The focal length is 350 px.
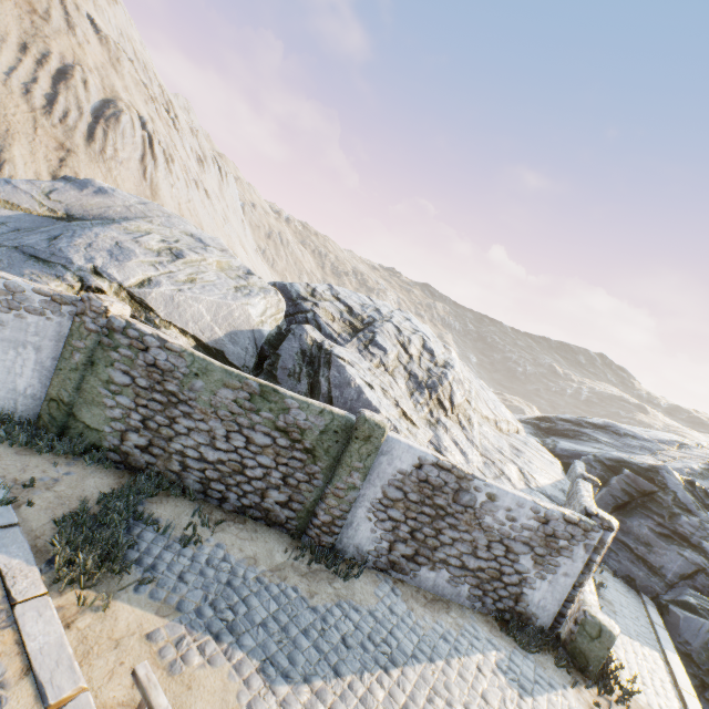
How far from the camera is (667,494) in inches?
590

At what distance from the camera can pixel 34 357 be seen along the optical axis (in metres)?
7.43

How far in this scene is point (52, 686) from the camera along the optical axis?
3.88m

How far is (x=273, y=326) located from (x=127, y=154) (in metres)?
29.1

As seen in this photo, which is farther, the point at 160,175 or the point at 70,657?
the point at 160,175

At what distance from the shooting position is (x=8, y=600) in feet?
14.8

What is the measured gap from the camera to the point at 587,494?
11492mm

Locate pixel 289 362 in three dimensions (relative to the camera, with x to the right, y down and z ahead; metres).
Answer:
(-1.92, 0.25, 10.52)

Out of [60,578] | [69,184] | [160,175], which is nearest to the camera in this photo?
[60,578]

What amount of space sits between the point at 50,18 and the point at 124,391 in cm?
4427

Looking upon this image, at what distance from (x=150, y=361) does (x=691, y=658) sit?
1843cm

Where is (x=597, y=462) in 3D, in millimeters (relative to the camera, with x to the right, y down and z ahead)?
(12529, 5565, 18266)

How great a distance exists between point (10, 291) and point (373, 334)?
11.9 m

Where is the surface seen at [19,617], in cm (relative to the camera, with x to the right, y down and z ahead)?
(-410, 322, 434)

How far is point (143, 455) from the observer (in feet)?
25.4

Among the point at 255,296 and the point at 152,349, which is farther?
the point at 255,296

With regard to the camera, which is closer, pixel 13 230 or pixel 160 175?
pixel 13 230

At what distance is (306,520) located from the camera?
797 cm

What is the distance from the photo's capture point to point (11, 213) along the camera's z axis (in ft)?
33.4

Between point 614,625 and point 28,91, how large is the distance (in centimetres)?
4218

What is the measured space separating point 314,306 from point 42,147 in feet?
80.4

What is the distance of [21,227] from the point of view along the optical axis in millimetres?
9625

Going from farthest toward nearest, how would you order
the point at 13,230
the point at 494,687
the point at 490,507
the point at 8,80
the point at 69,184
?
the point at 8,80 > the point at 69,184 > the point at 13,230 > the point at 490,507 > the point at 494,687
